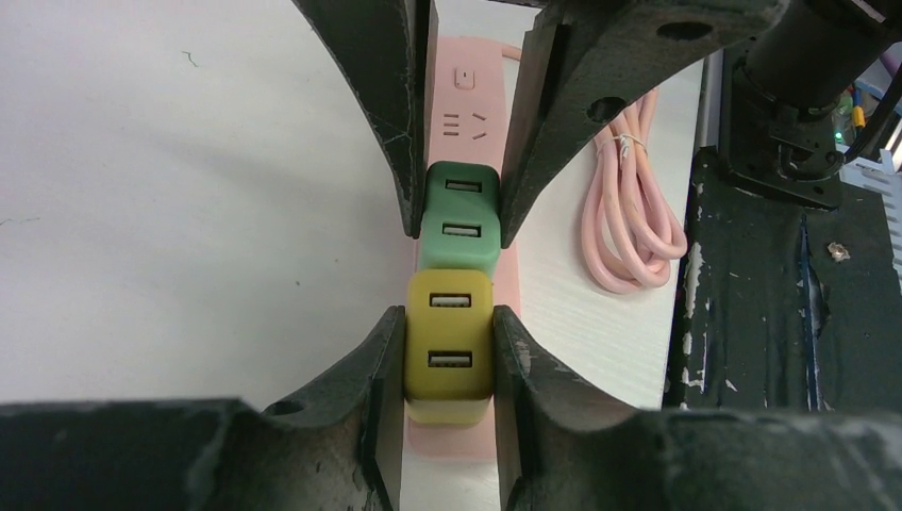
is the green plug at (461,218) thinner than 2 inches across
Answer yes or no. yes
Identify whichever of the pink socket strip and the yellow plug at (449,341) lies farther from the camera. pink socket strip
